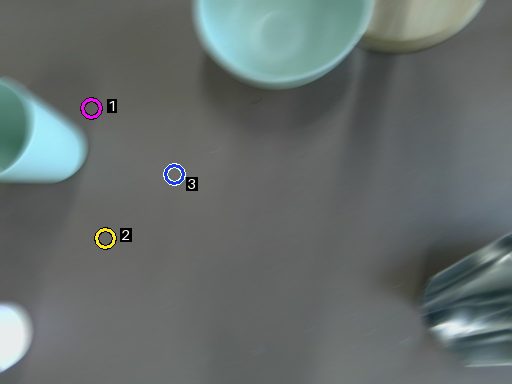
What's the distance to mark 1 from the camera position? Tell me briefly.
It's roughly 356 mm from the lens.
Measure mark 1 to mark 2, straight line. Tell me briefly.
It comes to 125 mm.
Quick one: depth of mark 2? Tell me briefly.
About 338 mm.
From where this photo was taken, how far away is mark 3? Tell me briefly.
Roughly 337 mm.
